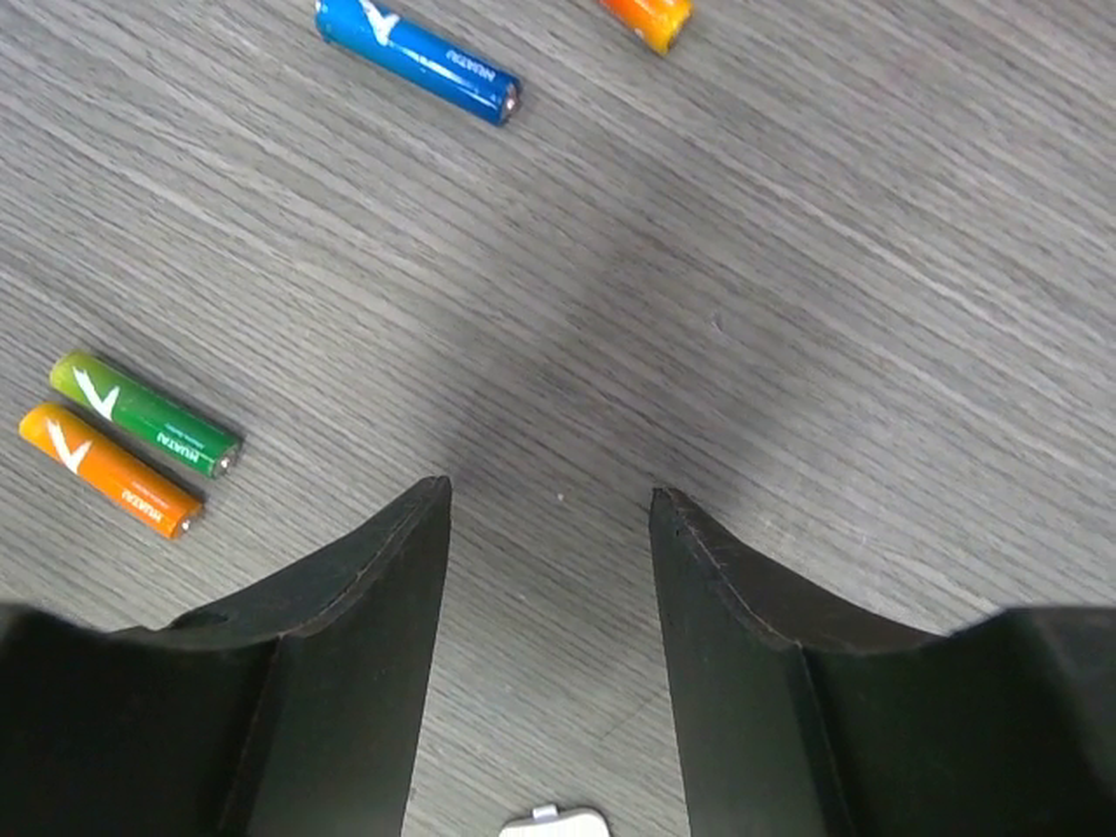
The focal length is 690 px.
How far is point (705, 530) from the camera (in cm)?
11.4
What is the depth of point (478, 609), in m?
0.159
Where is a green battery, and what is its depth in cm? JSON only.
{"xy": [145, 414], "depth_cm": 15.0}
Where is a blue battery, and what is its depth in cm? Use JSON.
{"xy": [370, 30], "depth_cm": 13.2}
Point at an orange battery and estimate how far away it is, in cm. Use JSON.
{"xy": [53, 428], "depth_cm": 15.3}
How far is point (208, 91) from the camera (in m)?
0.147
